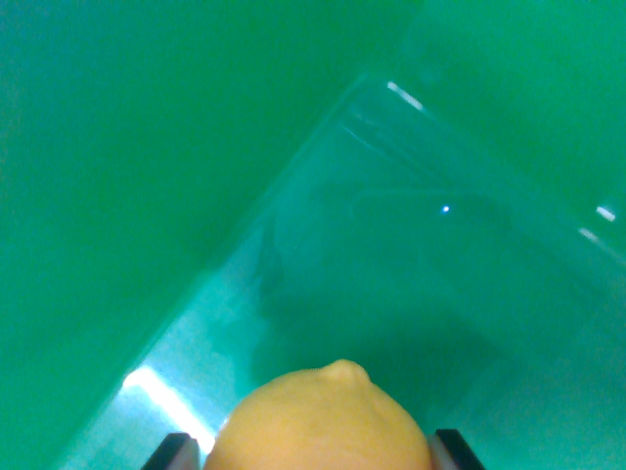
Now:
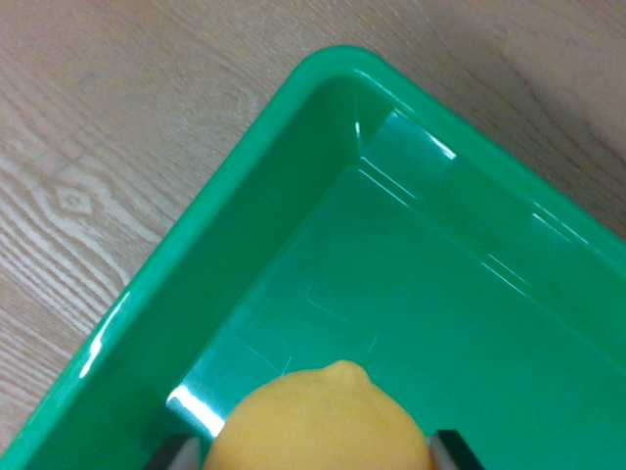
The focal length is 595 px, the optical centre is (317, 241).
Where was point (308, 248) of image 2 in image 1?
[274, 252]
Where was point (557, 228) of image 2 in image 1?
out of view
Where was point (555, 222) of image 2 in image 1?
out of view
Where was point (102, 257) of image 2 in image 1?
out of view
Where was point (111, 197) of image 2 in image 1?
out of view
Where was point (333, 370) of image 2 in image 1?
moved
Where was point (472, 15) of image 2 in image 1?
out of view
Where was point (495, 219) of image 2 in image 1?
out of view
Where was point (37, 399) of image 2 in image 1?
out of view
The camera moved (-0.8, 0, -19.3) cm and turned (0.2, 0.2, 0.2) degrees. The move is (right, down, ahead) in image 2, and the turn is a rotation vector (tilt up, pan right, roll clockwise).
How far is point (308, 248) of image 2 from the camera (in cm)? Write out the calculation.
In image 1: (274, 252)
Lens distortion: small
With the camera's turn undone = (274, 252) rotated by (-0.2, -0.2, -0.2) degrees = (272, 254)
Disparity in x = 272 - 308 = -36 px
Pixels from centre = 272 - 317 = -45 px
Depth = (focal length * move right - pixels from centre * move ahead) / disparity = (595 * (-0.8) - (-45) * (-19.3)) / (-36) = (-476 - 868.5) / (-36) = -1344.5 / (-36) = 37.3 cm
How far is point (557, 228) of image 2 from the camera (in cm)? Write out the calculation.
In image 1: out of view, so can't triangulate
Estimated depth ~ 24.6 cm
